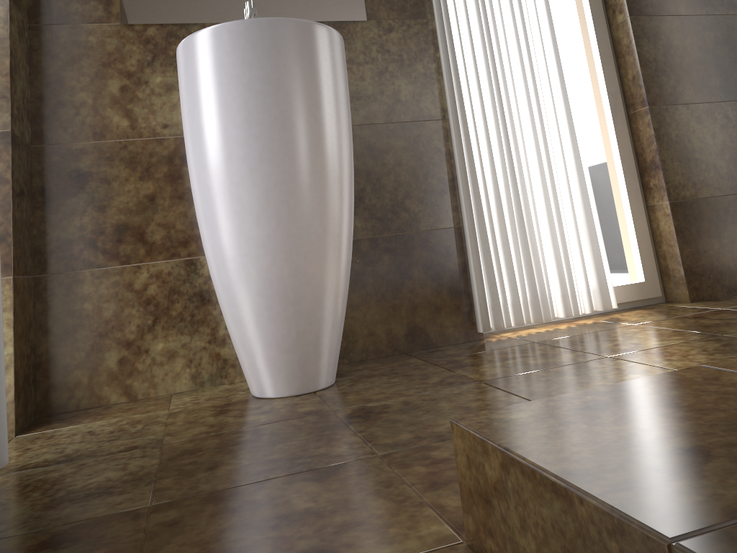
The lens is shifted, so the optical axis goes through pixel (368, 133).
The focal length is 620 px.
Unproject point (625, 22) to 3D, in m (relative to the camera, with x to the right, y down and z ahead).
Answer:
(0.99, -0.43, 2.40)

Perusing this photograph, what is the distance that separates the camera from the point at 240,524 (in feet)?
2.52

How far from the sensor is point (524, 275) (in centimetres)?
200

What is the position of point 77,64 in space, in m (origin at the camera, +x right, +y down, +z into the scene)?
(-0.85, -0.20, 1.81)

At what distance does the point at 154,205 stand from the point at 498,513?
1420mm

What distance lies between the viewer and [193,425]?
4.29 ft

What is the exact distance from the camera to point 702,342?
4.93 feet

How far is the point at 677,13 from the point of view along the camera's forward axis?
8.02 feet

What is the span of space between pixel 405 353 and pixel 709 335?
0.82m

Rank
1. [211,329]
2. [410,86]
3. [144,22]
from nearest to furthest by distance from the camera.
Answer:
[211,329], [144,22], [410,86]

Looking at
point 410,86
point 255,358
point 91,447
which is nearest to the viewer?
point 91,447

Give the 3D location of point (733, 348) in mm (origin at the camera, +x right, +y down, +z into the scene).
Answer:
(821, 483, 1398)

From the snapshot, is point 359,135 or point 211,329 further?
point 359,135

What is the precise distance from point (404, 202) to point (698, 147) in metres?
1.19

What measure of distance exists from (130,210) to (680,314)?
67.3 inches

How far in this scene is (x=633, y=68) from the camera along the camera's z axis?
2.38m

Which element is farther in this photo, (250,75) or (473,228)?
(473,228)

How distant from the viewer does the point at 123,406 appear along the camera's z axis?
5.25 ft

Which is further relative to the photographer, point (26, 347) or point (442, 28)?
point (442, 28)

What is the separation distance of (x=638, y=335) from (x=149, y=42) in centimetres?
164

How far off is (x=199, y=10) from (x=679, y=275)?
6.17 feet

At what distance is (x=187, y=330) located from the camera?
1.73 m

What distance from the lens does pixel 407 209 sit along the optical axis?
1.98 meters
